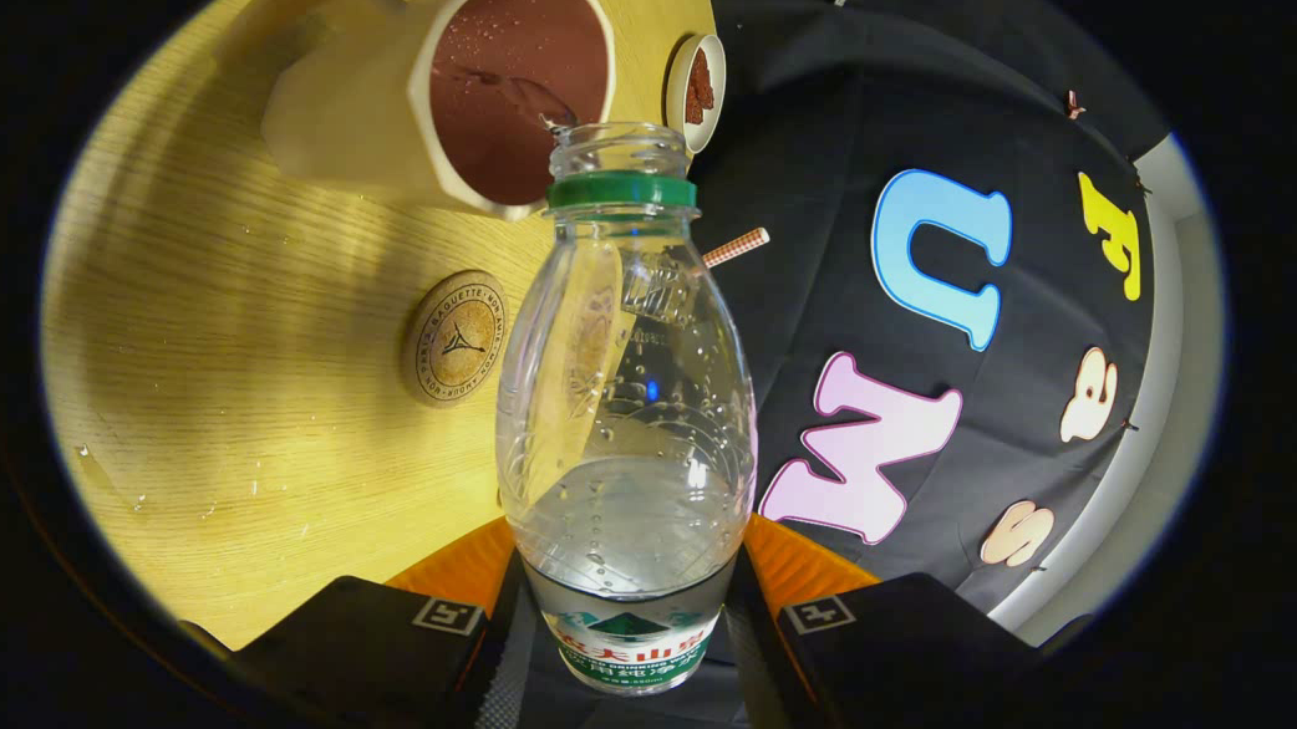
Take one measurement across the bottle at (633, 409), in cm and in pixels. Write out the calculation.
True size ≈ 5.8 cm
Edges: (498, 409), (753, 409)
Size in pixels = 753 − 498 = 255 px
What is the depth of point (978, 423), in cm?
52.3
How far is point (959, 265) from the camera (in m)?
0.543
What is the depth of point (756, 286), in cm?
63.2
